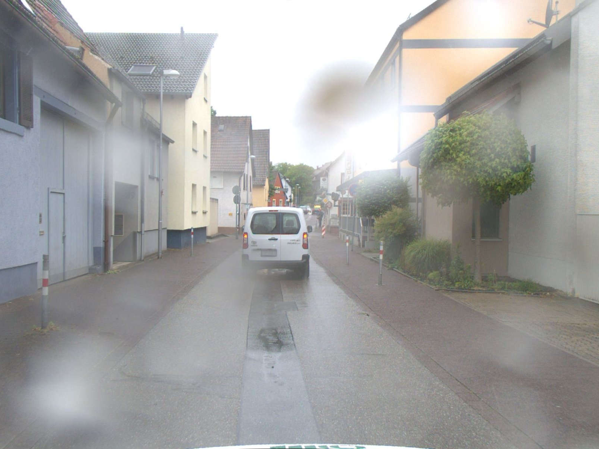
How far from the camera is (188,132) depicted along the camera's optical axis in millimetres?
26678

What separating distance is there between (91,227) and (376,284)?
7.34 metres

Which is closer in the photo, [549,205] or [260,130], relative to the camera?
[549,205]

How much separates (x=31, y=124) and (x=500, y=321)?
844cm

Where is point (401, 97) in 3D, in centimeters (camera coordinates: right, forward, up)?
(457, 2727, 543)

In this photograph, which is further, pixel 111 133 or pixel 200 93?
pixel 200 93

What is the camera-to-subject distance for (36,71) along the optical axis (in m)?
10.9

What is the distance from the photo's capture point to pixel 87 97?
1413 cm

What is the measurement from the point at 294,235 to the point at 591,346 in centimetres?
851

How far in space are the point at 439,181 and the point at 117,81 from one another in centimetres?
909

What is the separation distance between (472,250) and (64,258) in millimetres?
10255

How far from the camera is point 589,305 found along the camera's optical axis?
440 inches

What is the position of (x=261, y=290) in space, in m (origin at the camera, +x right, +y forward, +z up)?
(-0.95, 15.01, -1.56)

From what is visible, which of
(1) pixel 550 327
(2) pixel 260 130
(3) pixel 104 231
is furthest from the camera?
(2) pixel 260 130

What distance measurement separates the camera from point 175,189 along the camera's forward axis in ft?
86.3

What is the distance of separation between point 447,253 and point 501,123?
13.0 feet

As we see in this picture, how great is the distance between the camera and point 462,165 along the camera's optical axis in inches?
529

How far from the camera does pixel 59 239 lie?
13098mm

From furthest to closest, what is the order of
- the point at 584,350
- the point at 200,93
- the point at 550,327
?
1. the point at 200,93
2. the point at 550,327
3. the point at 584,350

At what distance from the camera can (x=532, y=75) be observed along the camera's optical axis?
14.9 metres

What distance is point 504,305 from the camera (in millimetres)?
10777

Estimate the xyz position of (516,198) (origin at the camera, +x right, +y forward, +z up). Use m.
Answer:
(5.66, 15.89, 0.66)

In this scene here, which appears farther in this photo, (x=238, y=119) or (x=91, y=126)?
(x=238, y=119)
